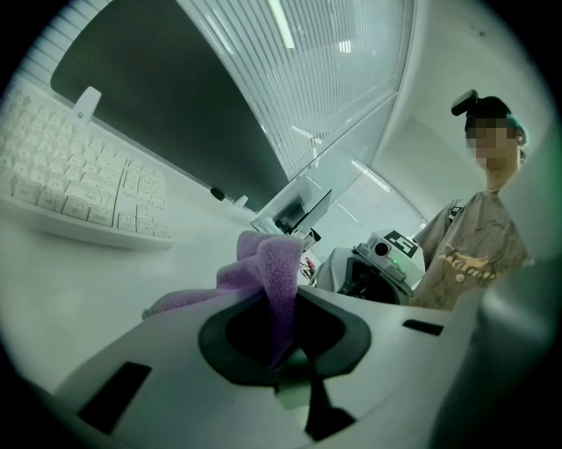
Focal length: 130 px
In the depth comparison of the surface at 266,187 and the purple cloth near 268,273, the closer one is the purple cloth near 268,273.
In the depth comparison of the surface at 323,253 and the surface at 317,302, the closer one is the surface at 317,302.
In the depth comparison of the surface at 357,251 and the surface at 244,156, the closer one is the surface at 357,251.
